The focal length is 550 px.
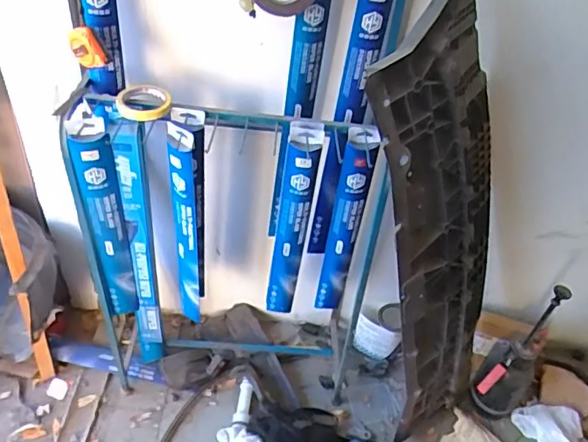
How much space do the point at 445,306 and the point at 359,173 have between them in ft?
1.383

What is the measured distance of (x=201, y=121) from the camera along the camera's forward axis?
1.035 metres

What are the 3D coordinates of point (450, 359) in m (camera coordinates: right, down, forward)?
(0.402, 0.355, 1.423)

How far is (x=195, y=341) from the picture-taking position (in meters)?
1.590

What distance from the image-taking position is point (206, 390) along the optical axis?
1.544 metres

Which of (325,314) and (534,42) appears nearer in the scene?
(534,42)

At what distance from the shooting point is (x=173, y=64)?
3.811 feet

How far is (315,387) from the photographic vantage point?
1.585 m

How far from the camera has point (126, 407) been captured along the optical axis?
147.9 centimetres

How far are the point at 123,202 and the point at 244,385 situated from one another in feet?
2.265

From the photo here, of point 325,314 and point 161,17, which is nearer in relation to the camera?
point 161,17

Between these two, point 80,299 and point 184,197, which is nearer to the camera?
point 184,197

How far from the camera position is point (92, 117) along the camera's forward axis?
3.132ft

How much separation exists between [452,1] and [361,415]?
1126 millimetres

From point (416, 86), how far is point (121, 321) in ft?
3.704

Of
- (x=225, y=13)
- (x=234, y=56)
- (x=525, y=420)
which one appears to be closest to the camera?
(x=225, y=13)

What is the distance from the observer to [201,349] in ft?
5.188

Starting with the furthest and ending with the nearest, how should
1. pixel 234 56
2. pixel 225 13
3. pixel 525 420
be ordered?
pixel 525 420 > pixel 234 56 > pixel 225 13

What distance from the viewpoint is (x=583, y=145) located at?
1.292m

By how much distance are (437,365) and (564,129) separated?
640 mm

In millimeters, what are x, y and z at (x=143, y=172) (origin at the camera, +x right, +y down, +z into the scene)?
(-286, -91, 1052)

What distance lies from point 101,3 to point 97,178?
12.15 inches

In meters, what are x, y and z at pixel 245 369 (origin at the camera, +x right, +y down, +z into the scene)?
(-0.137, 0.424, 1.585)
